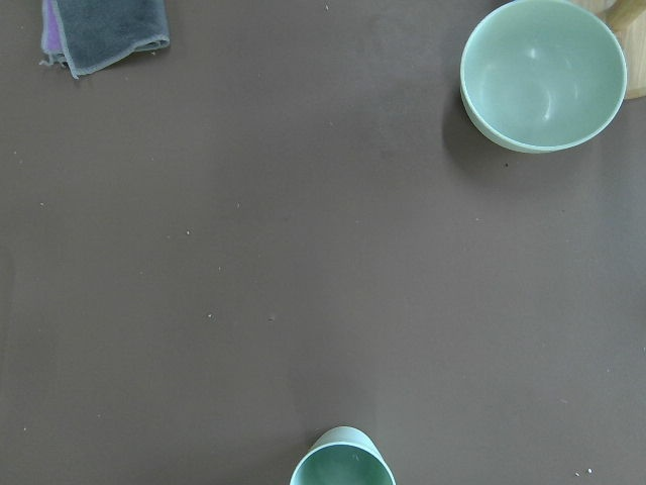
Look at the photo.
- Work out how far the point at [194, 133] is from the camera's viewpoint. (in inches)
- Estimated at 18 in.
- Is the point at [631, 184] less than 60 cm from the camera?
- yes
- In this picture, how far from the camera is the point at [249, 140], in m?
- 0.45 m or so.
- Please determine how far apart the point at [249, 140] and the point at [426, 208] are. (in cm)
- About 18 cm.
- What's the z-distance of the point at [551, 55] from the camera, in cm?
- 42 cm.
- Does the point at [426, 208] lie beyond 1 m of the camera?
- no
